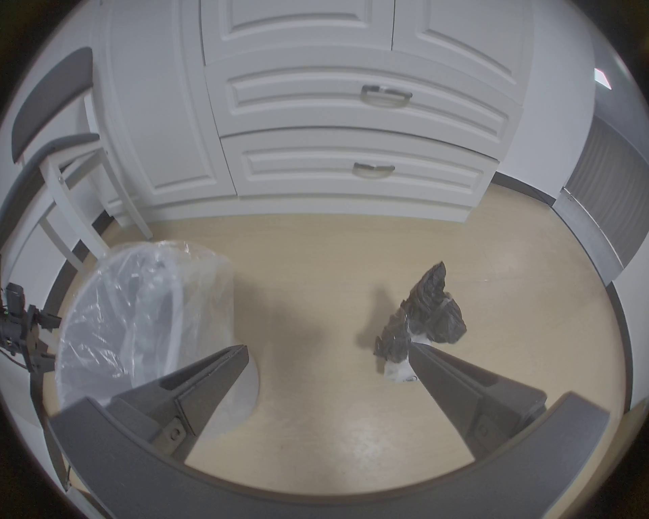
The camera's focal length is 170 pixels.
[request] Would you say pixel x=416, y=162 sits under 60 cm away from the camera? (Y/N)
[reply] Y
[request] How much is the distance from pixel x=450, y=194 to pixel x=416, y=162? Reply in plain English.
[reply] Roughly 17.0 cm in a straight line.
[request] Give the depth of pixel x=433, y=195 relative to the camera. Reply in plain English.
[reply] About 47.2 cm from the camera.
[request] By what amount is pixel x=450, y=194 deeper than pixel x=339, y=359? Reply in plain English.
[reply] About 16.6 cm.
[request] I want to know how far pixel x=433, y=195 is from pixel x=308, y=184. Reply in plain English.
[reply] About 38.1 cm, straight-line.
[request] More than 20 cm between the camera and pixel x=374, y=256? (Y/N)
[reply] Y
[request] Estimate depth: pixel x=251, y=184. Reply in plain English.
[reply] The camera is 46.4 cm from pixel x=251, y=184.
